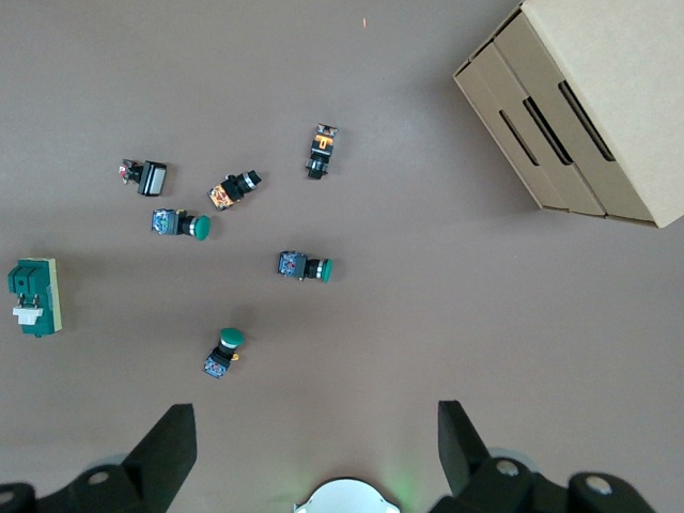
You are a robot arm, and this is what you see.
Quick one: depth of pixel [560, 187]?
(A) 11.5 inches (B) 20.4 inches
B
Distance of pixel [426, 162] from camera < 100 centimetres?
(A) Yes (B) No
A
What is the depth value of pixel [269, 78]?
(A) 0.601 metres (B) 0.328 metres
A
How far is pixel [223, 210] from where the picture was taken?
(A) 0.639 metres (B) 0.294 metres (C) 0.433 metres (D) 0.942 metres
A
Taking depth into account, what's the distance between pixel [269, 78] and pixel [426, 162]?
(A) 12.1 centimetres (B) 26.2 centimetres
B
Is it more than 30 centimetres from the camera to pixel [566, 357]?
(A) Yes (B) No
A
